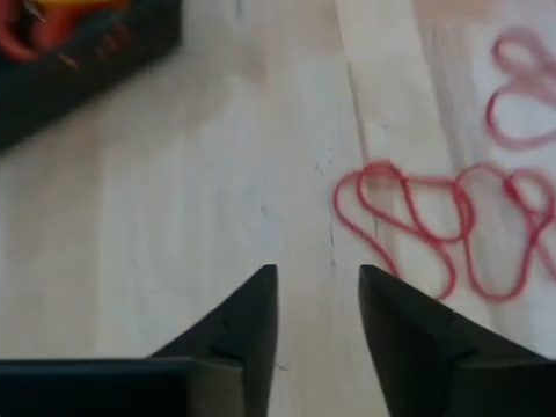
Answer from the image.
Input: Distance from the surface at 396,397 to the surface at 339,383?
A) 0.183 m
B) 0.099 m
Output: B
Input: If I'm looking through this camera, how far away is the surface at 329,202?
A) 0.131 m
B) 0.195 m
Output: B
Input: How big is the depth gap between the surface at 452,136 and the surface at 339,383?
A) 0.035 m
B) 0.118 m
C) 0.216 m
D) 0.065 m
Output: A
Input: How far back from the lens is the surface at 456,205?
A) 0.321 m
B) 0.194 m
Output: B
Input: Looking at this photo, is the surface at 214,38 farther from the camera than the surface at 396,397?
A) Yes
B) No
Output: A
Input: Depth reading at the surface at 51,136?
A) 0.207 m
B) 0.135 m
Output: A
